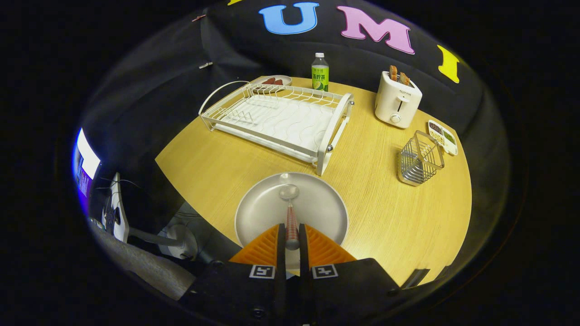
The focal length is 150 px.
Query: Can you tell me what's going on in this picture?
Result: A gripper with orange fingers holds a utensil over a round plate on a table set with various kitchen items.
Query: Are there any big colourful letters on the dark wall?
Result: Yes, there are.
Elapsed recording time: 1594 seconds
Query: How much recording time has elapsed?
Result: The elapsed recording time is 1594 seconds.
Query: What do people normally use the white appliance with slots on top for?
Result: Toasting bread
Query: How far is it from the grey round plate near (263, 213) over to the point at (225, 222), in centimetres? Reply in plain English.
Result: About 8.5cm, straight-line.
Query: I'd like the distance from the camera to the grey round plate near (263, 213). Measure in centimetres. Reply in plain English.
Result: Estimated at 24.9cm.
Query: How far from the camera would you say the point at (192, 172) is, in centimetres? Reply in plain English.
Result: Maybe 33.6cm.
